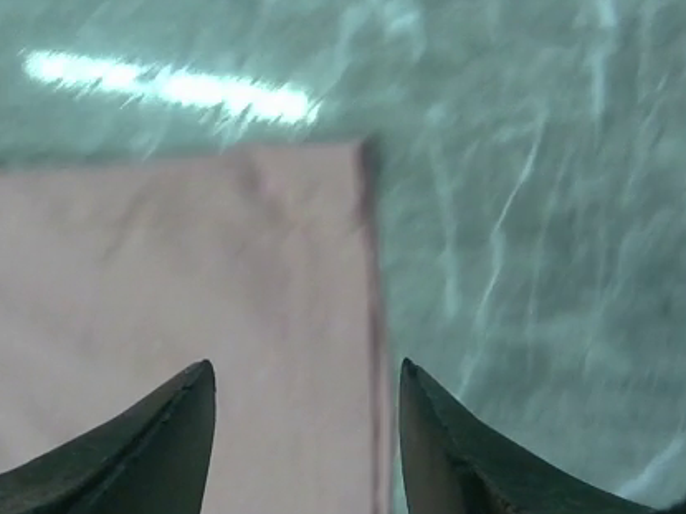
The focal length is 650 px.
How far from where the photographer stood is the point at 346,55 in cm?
20.6

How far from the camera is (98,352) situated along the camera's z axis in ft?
0.794

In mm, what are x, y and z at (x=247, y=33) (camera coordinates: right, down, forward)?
(-31, -71, 212)

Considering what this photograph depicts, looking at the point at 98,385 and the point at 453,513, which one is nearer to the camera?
the point at 453,513

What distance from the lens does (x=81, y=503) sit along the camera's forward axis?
0.070 metres

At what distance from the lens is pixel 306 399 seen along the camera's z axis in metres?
0.229

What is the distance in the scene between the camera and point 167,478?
0.103 m

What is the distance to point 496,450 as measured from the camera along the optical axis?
0.300ft

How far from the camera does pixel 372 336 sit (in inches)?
8.65

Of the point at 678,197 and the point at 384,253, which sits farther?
the point at 384,253

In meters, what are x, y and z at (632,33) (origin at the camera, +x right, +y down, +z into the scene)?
(0.080, -0.062, 0.186)

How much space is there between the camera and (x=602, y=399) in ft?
0.674

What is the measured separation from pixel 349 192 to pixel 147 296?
8.4cm

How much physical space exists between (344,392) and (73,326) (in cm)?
10.6

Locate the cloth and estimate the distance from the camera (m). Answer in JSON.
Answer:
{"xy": [83, 268], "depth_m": 0.236}

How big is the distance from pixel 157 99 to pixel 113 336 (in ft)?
0.287
